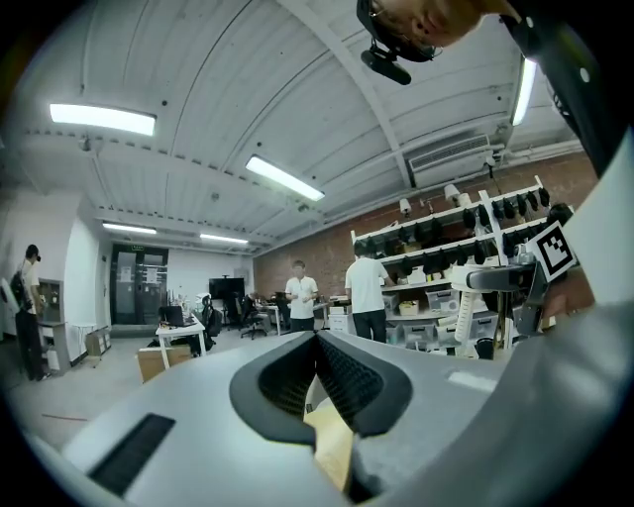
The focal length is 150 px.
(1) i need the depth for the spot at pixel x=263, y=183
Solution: The spot at pixel x=263, y=183 sits about 2.353m away.
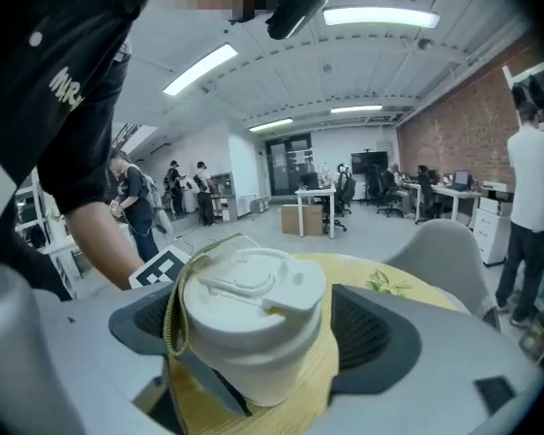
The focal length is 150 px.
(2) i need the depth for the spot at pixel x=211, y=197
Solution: The spot at pixel x=211, y=197 sits about 3.684m away.
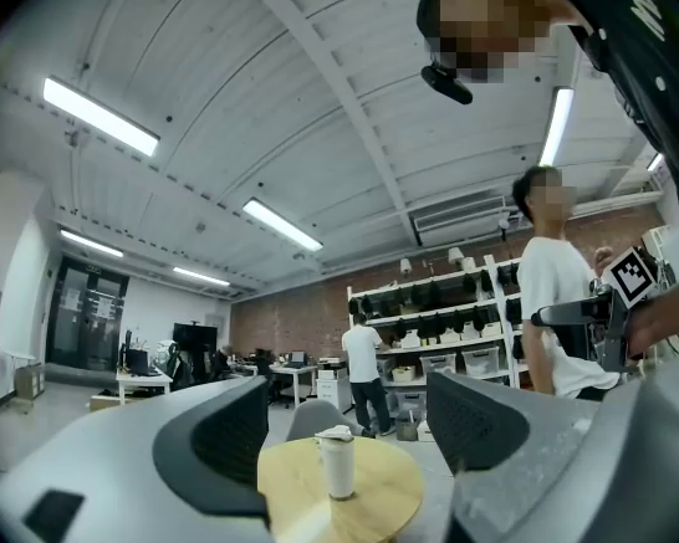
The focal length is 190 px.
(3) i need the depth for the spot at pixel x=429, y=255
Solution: The spot at pixel x=429, y=255 sits about 3.112m away.
